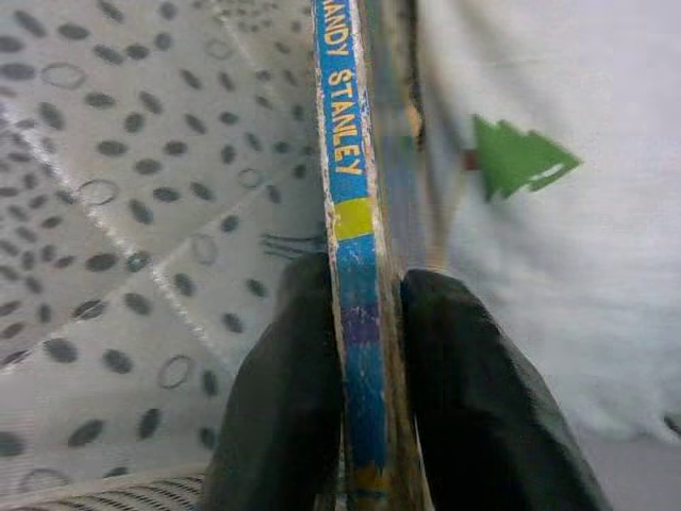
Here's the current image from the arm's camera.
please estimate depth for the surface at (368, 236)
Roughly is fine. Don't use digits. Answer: Seven centimetres
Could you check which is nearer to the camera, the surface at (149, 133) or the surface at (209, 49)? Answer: The surface at (149, 133)
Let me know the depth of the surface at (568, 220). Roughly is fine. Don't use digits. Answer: Eighteen centimetres
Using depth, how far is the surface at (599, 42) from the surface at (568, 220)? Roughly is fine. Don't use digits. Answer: Eight centimetres
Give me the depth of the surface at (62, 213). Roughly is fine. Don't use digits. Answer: Twelve centimetres
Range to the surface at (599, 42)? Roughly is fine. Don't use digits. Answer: Nineteen centimetres
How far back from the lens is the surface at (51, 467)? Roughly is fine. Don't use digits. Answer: Ten centimetres
